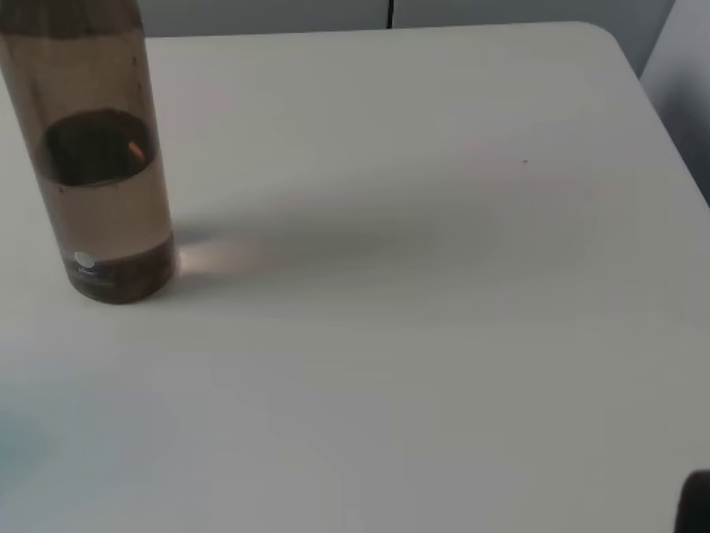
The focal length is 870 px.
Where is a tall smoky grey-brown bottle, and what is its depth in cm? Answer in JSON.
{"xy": [65, 16], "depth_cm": 35.3}
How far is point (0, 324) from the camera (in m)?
0.466
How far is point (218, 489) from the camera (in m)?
0.404
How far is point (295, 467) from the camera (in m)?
0.413
